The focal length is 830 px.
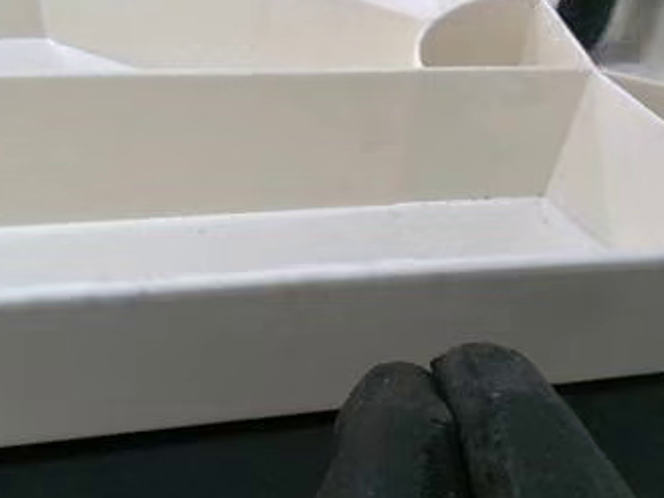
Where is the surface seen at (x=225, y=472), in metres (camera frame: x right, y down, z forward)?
(-0.019, 0.039, 0.144)

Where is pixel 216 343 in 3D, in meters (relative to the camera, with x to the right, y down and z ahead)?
(-0.018, 0.015, 0.129)

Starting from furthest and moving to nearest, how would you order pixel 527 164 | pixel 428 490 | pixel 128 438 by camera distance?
pixel 527 164 → pixel 128 438 → pixel 428 490

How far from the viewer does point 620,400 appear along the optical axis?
164 millimetres

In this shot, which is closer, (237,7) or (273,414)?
(273,414)

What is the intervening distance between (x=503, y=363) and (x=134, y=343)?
0.062m

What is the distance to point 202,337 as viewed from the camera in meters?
0.127

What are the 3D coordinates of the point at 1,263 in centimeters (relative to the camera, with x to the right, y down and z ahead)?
(-6.7, 0.3, 17.3)

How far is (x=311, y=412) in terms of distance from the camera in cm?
15.3

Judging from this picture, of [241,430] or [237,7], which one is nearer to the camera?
[241,430]

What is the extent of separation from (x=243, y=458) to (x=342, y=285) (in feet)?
0.143

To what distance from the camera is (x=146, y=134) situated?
0.171m

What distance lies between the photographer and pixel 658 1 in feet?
0.773

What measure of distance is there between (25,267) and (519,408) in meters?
0.127

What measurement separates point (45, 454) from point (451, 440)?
3.72 inches

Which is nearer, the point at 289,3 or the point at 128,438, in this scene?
the point at 128,438

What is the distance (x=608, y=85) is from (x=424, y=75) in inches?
1.57

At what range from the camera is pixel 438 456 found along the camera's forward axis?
0.071 meters

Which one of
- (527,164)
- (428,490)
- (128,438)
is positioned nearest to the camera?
(428,490)

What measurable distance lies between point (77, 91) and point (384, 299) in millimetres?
76

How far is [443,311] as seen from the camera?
5.33 inches

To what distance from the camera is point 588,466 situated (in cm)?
6.8

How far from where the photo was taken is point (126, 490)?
0.140m
